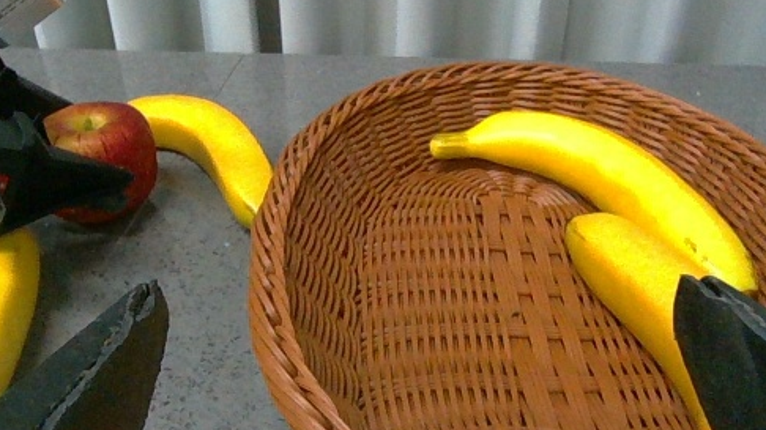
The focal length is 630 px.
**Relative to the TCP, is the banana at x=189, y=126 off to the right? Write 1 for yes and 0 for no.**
0

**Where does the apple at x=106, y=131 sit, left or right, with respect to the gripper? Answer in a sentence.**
To line up with the apple at x=106, y=131, the gripper must shift left.

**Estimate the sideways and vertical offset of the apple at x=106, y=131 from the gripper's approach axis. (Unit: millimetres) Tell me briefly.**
Go 148 mm left and 98 mm down.

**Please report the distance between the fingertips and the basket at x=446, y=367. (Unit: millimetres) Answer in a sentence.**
Distance from the claw tips to the basket at x=446, y=367 is estimated at 191 mm.

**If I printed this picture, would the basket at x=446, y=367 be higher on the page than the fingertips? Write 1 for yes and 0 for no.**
0.

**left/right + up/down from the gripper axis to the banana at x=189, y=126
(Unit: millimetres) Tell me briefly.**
The gripper should go 117 mm left and 126 mm down.

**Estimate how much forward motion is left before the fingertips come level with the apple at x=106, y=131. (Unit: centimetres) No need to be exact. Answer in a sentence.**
The approach-axis offset between the TCP and the apple at x=106, y=131 is 24 cm.

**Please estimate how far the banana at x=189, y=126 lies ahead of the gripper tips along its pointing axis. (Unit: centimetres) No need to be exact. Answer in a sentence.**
To be level with the banana at x=189, y=126, the gripper must still advance 30 cm.

